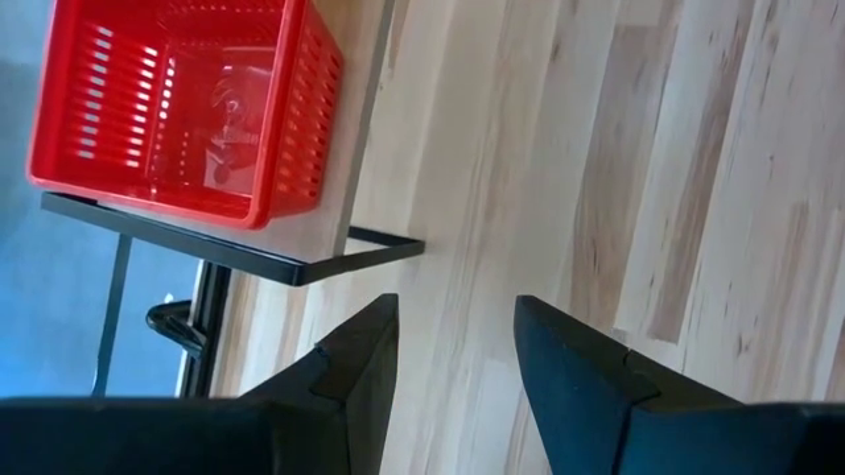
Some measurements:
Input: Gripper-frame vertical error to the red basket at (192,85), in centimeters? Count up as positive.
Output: 5.7
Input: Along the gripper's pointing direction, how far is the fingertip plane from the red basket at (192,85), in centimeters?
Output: 18.8
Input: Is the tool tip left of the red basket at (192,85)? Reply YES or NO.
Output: NO
